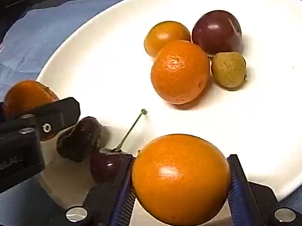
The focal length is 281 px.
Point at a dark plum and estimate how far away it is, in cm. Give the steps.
Pixel: (218, 33)
Opposite edges: (191, 37), (240, 28)
Size in the image = √((240 - 191)² + (37 - 28)²) = 50 px
Physical size ≈ 4.0 cm
Depth = focal length · physical size / size in the image = 281 · 4.0 / 50 = 22.5 cm
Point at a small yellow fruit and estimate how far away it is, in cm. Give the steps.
Pixel: (228, 70)
Opposite edges: (227, 52), (230, 90)
Size in the image = √((230 - 227)² + (90 - 52)²) = 38 px
Physical size ≈ 2.8 cm
Depth = focal length · physical size / size in the image = 281 · 2.8 / 38 = 20.7 cm
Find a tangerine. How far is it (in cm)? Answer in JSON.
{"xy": [180, 72], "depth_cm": 18.5}
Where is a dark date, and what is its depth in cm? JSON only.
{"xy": [79, 138], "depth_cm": 18.1}
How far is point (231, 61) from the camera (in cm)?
19.9
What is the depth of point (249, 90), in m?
0.21
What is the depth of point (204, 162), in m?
0.10
